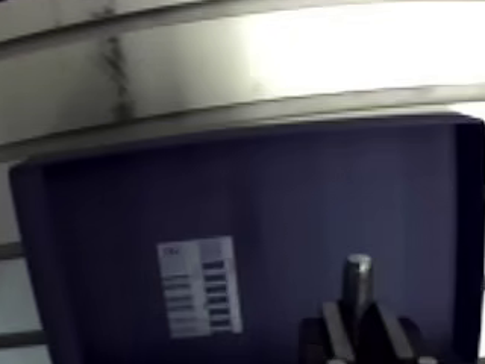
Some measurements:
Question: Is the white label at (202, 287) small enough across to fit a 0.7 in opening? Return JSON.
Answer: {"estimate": false}

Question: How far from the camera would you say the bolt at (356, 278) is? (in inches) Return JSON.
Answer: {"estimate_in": 6.7}

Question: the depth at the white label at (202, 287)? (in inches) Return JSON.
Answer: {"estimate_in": 11.1}

